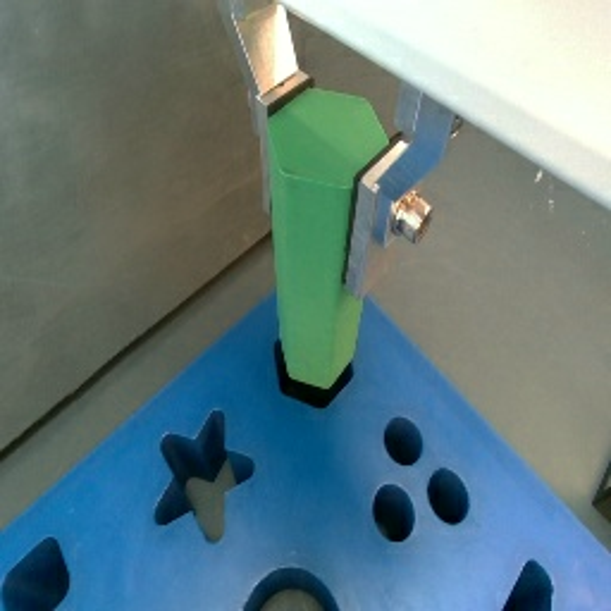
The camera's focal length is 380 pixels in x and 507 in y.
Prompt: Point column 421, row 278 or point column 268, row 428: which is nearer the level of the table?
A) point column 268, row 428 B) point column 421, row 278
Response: B) point column 421, row 278

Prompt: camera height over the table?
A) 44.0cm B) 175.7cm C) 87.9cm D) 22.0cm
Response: D) 22.0cm

